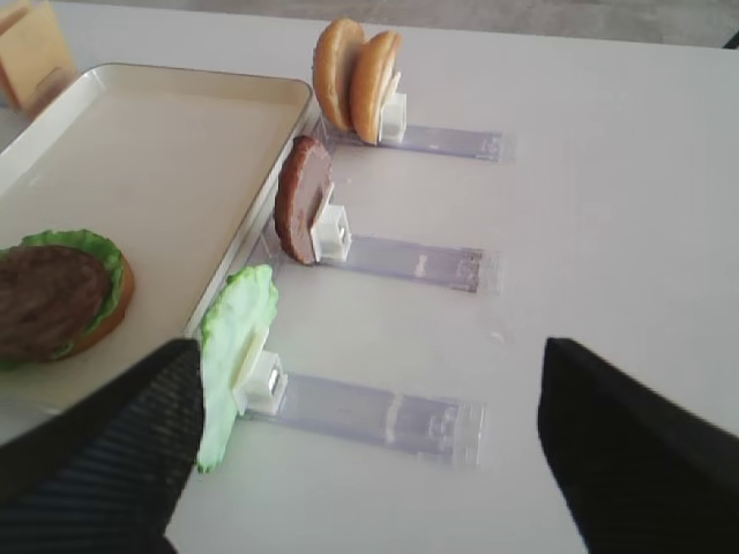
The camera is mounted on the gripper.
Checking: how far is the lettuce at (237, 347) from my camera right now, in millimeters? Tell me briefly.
Somewhere near 307 millimeters.
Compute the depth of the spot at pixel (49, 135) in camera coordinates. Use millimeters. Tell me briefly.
Depth: 541 millimeters.
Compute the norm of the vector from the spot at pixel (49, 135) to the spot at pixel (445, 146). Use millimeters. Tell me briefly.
375 millimeters
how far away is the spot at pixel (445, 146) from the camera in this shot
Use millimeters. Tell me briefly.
It's 511 millimeters away.
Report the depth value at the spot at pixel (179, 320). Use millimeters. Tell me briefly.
402 millimeters from the camera.
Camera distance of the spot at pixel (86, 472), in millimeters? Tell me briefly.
Maybe 75 millimeters.
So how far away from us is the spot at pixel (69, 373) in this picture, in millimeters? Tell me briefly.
The spot at pixel (69, 373) sits about 379 millimeters away.
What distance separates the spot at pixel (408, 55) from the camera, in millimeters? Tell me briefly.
Somewhere near 616 millimeters.
